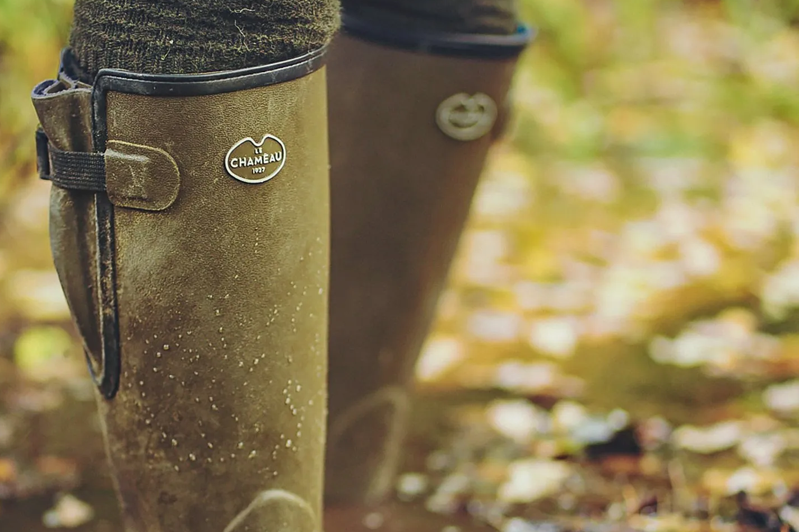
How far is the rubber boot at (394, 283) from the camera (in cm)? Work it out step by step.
Opposite edges: (422, 54), (356, 505)
True span ~ 31.5 cm
Span in pixels = sqrt((422 - 356)**2 + (505 - 54)**2) = 456 px
Focal length ~ 3890 px
Distance from the camera = focal length * true span / span in pixels = 3890 * 31.5 / 456 = 268.7 cm
